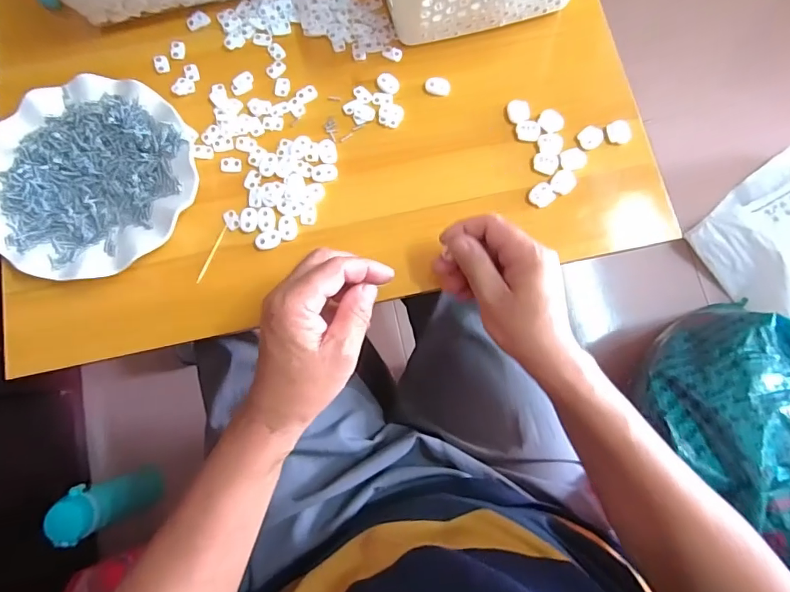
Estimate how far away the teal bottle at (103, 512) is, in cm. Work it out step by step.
Opposite edges: (43, 533), (160, 472)
True size ~ 20.0 cm
Apparent size = sqrt((160 - 43)**2 + (533 - 472)**2) = 132 px
Focal length ~ 470 px
Distance from the camera = focal length * true size / apparent size = 470 * 20.0 / 132 = 71.2 cm
